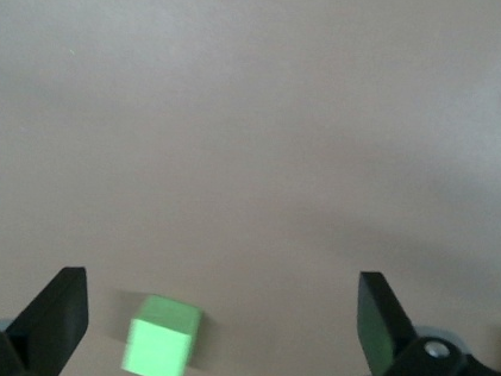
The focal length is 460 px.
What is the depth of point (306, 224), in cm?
51.7
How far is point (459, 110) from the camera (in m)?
0.497
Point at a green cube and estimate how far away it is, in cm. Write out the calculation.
Pixel: (166, 324)
Endpoints: (130, 329), (192, 350)
Size in pixels = √((192 - 130)² + (350 - 329)²) = 65 px
Actual size ≈ 6.8 cm
Depth = focal length · actual size / size in pixels = 460 · 6.8 / 65 = 48.1 cm
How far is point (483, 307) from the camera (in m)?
0.512
